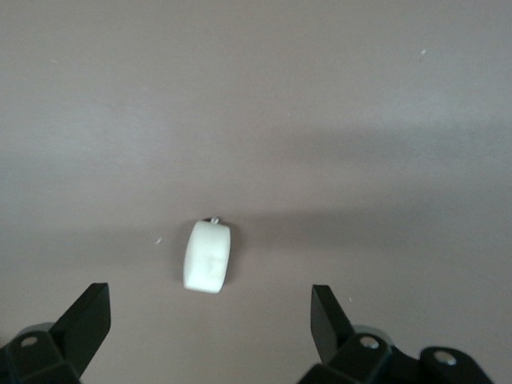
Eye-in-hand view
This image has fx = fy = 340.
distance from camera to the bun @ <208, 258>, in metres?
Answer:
Depth: 0.302 m.
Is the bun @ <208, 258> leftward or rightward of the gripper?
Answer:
The answer is left.
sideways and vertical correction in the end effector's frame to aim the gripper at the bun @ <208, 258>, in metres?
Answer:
Go 0.011 m to the left and 0.023 m down.
